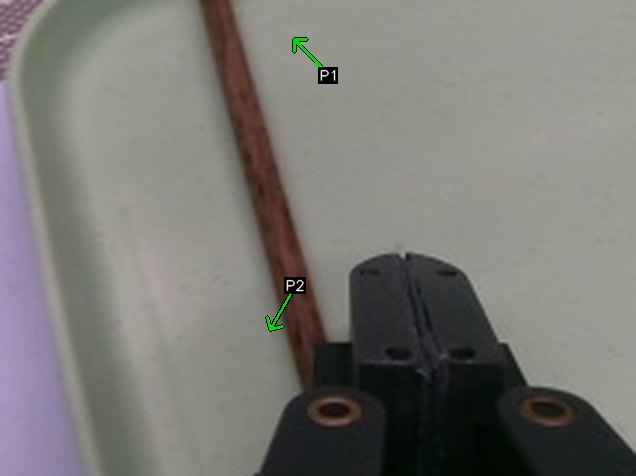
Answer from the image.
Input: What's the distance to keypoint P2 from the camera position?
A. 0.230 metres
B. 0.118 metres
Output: B
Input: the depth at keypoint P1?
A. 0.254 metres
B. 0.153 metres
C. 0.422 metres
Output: B
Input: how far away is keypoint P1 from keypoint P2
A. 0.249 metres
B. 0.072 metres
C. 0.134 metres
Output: B
